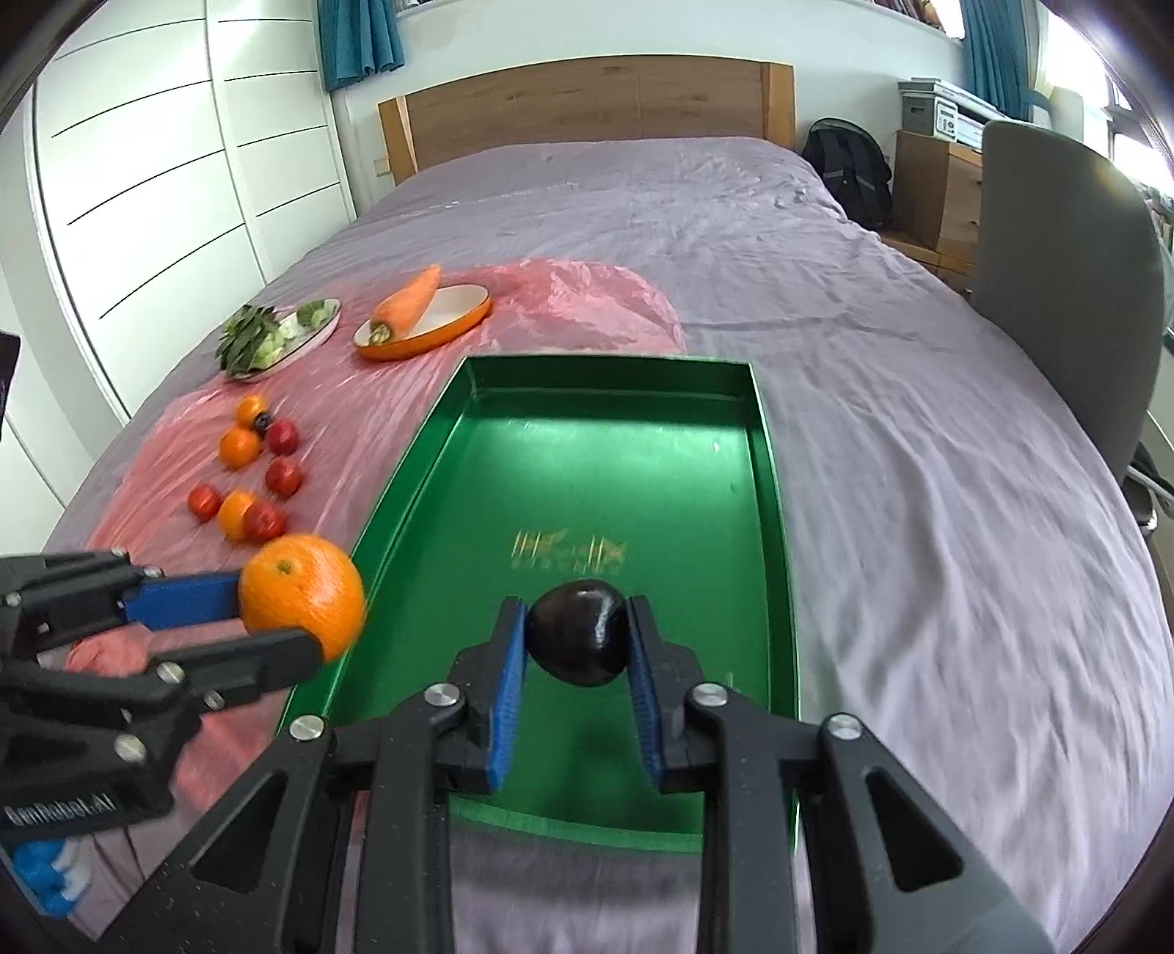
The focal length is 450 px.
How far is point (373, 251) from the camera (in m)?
0.808
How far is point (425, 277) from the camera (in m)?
0.514
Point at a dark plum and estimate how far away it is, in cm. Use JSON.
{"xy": [579, 640], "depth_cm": 10.3}
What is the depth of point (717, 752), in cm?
6.2
